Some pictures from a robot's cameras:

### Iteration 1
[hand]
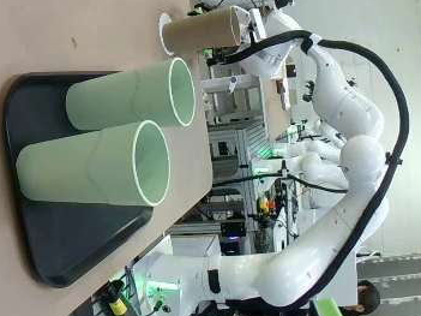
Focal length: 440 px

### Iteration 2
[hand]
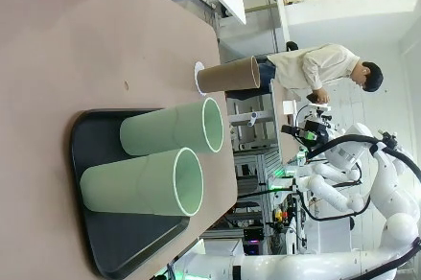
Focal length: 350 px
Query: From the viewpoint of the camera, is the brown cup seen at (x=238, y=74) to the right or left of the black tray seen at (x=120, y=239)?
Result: Right
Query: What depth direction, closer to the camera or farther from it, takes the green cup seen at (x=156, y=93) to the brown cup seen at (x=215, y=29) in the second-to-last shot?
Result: Farther
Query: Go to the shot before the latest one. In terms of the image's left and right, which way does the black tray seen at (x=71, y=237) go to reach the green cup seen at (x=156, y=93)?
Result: Right
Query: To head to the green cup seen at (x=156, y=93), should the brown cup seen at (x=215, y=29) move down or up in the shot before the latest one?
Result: Down
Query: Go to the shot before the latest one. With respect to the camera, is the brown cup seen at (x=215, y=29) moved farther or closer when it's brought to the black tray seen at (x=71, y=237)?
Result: Closer
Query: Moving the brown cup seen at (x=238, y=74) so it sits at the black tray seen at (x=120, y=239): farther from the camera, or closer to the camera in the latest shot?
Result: Closer
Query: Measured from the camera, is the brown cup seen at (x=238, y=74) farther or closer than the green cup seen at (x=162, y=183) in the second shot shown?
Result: Farther
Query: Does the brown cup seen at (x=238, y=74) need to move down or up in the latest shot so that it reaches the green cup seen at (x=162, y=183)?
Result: Down
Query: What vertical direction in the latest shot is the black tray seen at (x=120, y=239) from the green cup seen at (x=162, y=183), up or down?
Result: Down
